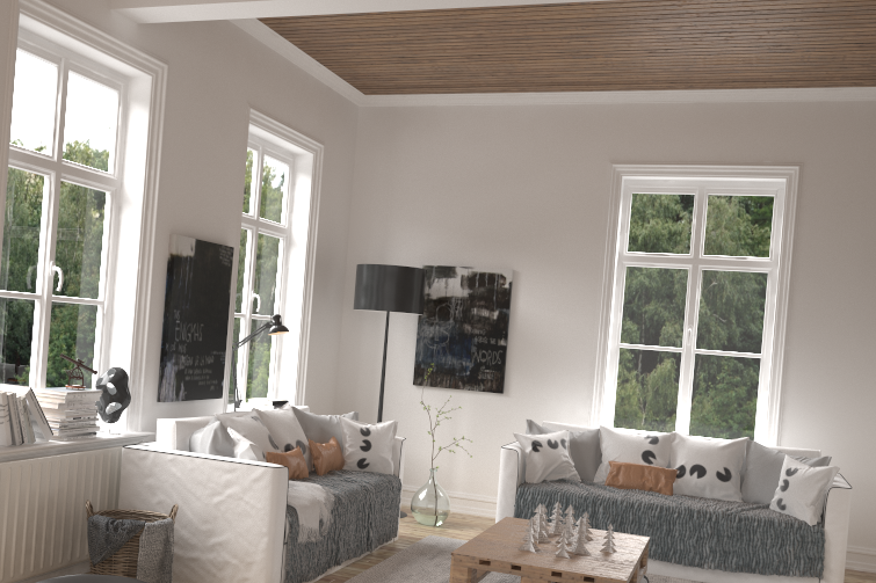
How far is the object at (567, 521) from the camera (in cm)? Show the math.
Edges: (570, 504), (570, 543)
True size ≈ 19.3 cm
Size in pixels = 543 - 504 = 39 px
Focal length ≈ 1030 px
Distance from the camera = focal length × true size / size in pixels = 1030 × 19.3 / 39 = 509.7 cm
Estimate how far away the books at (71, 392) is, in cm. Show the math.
Edges: (33, 391), (101, 394)
True size ≈ 32.5 cm
Size in pixels = √((101 - 33)² + (394 - 391)²) = 68 px
Distance from the camera = focal length × true size / size in pixels = 1030 × 32.5 / 68 = 492.3 cm
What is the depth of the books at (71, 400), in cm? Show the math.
Edges: (37, 399), (97, 400)
True size ≈ 28.8 cm
Size in pixels = √((97 - 37)² + (400 - 399)²) = 60 px
Distance from the camera = focal length × true size / size in pixels = 1030 × 28.8 / 60 = 494.4 cm
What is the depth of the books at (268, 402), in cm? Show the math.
Edges: (247, 402), (289, 402)
True size ≈ 28.7 cm
Size in pixels = 289 - 247 = 42 px
Distance from the camera = focal length × true size / size in pixels = 1030 × 28.7 / 42 = 703.8 cm
